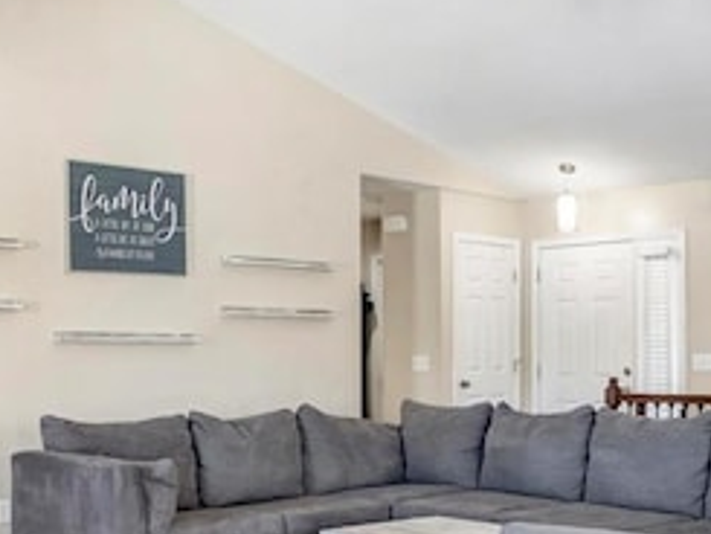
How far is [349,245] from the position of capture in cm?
765

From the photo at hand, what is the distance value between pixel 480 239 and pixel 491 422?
3.02m

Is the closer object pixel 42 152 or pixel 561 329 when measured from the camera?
pixel 42 152

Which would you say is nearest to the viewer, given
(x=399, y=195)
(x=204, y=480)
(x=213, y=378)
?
(x=204, y=480)

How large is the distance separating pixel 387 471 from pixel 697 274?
327cm

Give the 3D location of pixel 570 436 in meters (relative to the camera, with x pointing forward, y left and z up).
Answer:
(5.55, -1.10, -0.87)

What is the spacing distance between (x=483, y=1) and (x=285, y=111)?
168 centimetres

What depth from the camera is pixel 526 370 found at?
9130 mm

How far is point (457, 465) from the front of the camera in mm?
6005

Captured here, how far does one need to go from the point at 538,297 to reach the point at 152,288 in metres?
3.73

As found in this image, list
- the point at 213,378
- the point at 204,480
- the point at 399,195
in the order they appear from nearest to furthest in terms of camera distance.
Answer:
the point at 204,480
the point at 213,378
the point at 399,195

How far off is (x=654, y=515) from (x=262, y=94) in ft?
12.3

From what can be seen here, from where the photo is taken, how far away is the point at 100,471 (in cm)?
463

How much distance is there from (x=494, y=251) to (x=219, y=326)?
114 inches

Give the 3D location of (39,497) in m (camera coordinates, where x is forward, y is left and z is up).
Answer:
(4.93, 1.39, -1.03)

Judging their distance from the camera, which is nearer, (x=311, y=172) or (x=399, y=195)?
(x=311, y=172)

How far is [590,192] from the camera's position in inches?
348

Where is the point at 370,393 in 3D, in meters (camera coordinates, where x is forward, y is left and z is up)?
(10.03, -0.14, -1.16)

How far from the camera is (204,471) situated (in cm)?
544

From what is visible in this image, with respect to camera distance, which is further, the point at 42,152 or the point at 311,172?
the point at 311,172

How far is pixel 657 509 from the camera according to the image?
503 cm

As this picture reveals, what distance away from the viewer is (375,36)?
6.85 meters

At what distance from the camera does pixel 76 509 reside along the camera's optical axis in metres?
4.71
